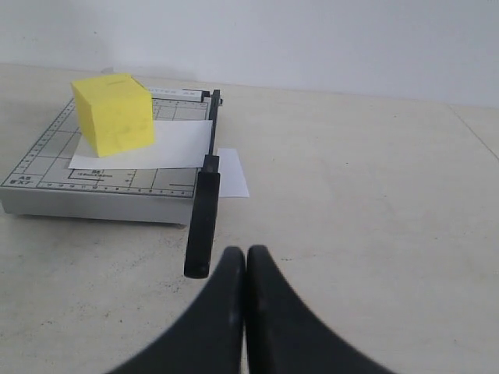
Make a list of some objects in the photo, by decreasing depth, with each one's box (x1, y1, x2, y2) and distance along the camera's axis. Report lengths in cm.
- white paper sheet: [218, 148, 250, 198], 44.9 cm
- white paper sheet: [69, 121, 211, 169], 43.5 cm
- yellow cube: [72, 74, 155, 157], 37.9 cm
- gray paper cutter: [0, 88, 221, 224], 35.7 cm

